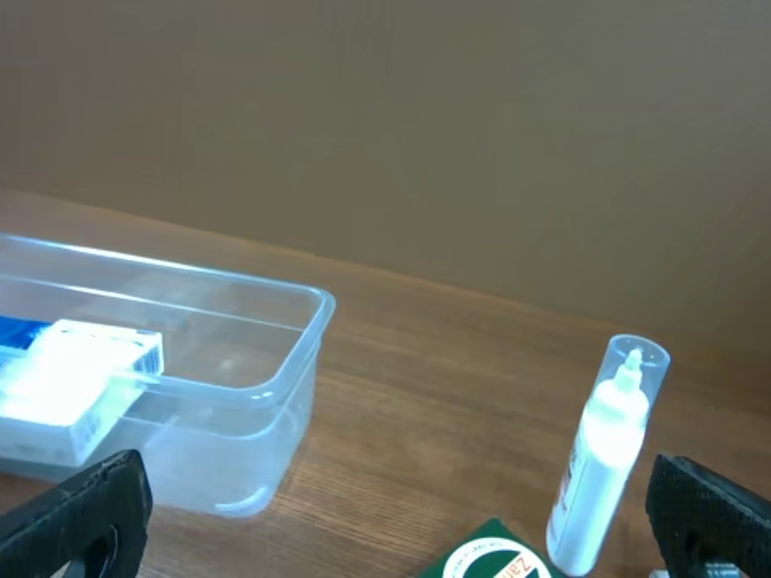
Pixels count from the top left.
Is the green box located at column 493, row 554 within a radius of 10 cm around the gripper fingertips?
No.
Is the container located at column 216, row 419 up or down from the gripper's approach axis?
Down.
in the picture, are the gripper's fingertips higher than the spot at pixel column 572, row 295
No.
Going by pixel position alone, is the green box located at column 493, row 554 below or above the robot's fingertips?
Below.
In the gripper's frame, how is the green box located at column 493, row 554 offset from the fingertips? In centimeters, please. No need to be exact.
4 cm right; 17 cm down; 12 cm forward.
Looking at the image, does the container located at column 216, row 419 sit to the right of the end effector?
No.
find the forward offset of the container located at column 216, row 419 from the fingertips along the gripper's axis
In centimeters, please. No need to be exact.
Roughly 14 cm.
